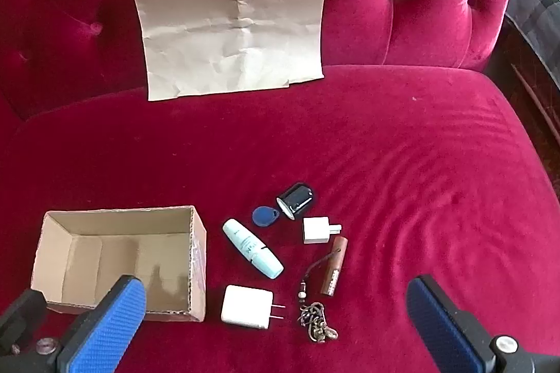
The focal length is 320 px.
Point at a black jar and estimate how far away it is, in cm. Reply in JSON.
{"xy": [296, 201], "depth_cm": 37.3}
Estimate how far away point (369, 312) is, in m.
0.340
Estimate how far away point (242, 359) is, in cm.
31.4
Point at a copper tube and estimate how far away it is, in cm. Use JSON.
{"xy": [334, 265], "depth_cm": 35.4}
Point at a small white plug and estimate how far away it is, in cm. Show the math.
Location: (319, 231)
Edge pixels: (302, 231), (340, 229)
Size in the image = √((340 - 302)² + (231 - 229)²) = 38 px
True size ≈ 4.6 cm
Distance = focal length · true size / size in the image = 320 · 4.6 / 38 = 38.7 cm
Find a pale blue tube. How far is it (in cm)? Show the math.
Location: (253, 249)
Edge pixels: (225, 222), (278, 275)
Size in the image = √((278 - 225)² + (275 - 222)²) = 75 px
True size ≈ 9.0 cm
Distance = focal length · true size / size in the image = 320 · 9.0 / 75 = 38.4 cm
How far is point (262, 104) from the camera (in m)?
0.498
